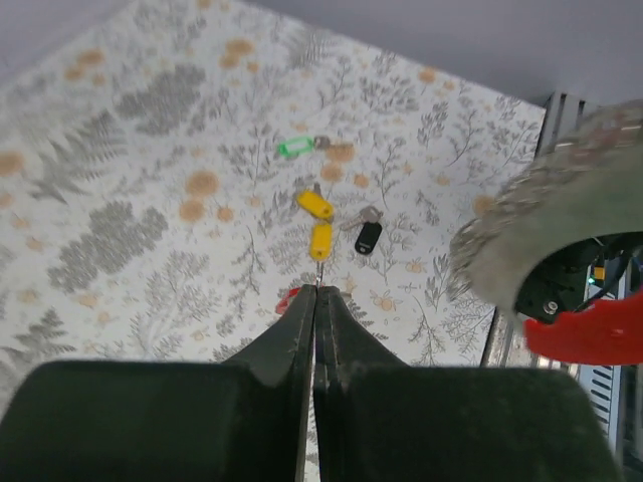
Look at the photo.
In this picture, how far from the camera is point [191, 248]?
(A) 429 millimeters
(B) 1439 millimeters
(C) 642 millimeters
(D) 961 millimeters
A
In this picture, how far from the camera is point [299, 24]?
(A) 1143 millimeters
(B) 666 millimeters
B
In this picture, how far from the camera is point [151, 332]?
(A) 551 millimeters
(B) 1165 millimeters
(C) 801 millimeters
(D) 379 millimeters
D
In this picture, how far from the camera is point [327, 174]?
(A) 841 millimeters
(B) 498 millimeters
B
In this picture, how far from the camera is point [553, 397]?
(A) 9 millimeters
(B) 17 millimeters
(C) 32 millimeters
C
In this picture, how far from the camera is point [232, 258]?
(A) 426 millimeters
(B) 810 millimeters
A
